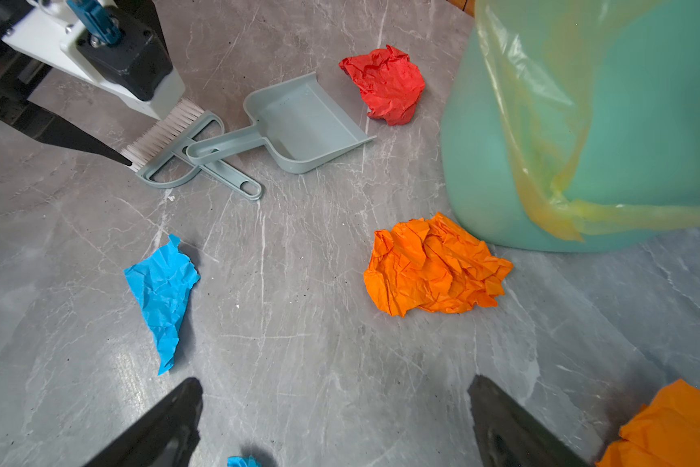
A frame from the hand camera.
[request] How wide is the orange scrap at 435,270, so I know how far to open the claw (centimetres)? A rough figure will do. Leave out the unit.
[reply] 12
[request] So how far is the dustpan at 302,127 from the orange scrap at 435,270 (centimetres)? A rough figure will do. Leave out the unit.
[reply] 22
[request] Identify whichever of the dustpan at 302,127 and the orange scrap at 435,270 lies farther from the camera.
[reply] dustpan
